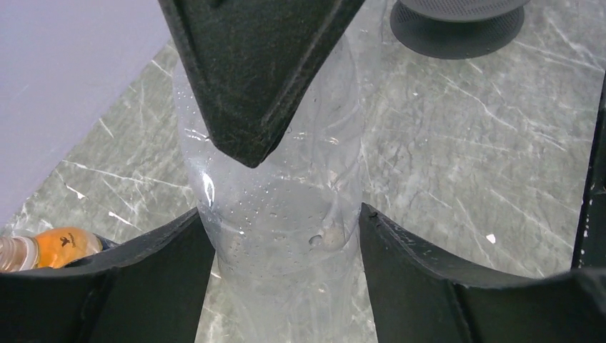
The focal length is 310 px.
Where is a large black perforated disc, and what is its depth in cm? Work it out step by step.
Position in the image: (446, 41)
Endpoints: (392, 29), (516, 34)
Apparent size = sqrt((516 - 392)^2 + (34 - 29)^2) = 124 px
Actual size ≈ 18.1 cm
Distance from the camera = focal length * actual size / apparent size = 310 * 18.1 / 124 = 45.2 cm
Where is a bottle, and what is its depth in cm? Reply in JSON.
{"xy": [279, 209], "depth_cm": 13.2}
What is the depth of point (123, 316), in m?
0.070
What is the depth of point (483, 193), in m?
0.356
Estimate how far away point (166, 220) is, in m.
0.422
